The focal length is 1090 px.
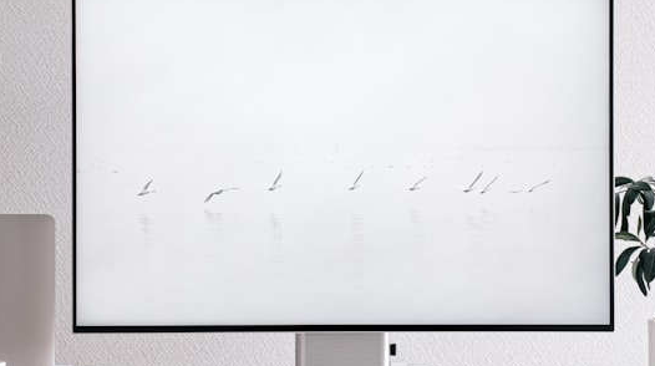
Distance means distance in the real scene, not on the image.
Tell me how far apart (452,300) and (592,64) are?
1.24ft

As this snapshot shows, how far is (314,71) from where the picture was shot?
4.88 feet

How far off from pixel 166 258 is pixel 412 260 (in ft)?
1.10

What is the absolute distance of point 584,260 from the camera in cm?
149

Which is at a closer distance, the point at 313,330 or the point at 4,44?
the point at 313,330

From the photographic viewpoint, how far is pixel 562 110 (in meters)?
1.49

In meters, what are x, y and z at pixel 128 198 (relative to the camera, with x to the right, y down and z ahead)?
(-0.27, 0.02, 1.48)

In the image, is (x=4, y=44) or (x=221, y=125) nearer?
(x=221, y=125)

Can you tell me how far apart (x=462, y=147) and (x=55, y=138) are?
2.82ft

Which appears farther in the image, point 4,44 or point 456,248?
point 4,44

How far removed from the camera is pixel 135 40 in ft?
4.86

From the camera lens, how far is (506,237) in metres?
1.49

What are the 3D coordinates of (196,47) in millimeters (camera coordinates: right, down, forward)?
(-180, -185, 1487)

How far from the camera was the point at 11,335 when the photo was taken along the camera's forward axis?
1.49m

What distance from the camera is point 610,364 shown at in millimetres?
2030

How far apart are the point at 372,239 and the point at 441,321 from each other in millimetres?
149

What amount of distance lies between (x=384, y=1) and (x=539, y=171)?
1.04 ft

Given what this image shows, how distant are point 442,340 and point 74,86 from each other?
89cm

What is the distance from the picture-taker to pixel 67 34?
2002mm

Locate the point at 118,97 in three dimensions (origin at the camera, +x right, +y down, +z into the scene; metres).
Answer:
(-0.28, -0.12, 1.48)

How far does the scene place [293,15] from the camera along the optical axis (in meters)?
1.49
